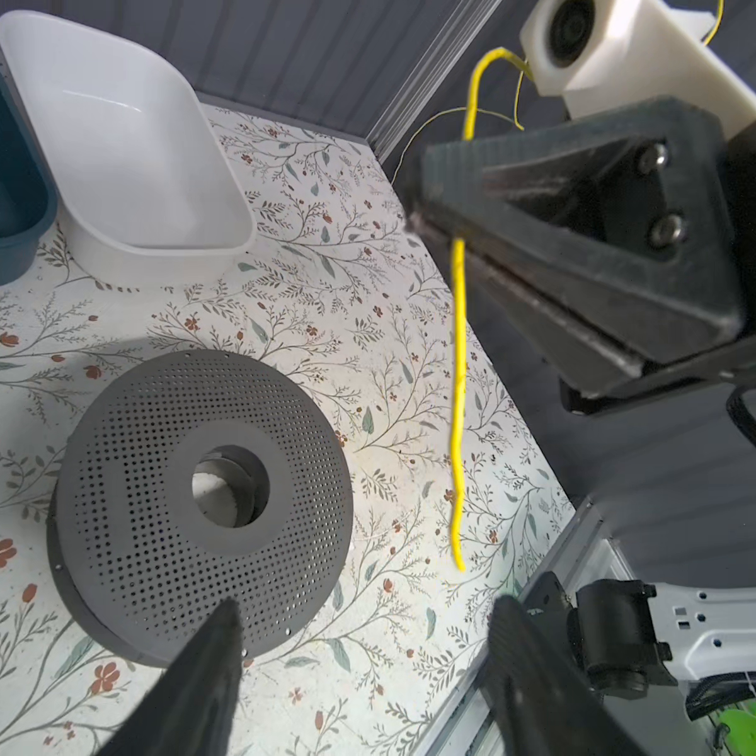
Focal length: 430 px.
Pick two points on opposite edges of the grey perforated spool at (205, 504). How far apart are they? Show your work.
True size ≈ 19.9 cm
Edges: (48, 521), (351, 489)
Size in the image = √((351 - 48)² + (521 - 489)²) = 305 px
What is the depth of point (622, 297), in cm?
9.9
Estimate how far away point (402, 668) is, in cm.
38.2
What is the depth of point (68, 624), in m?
0.261
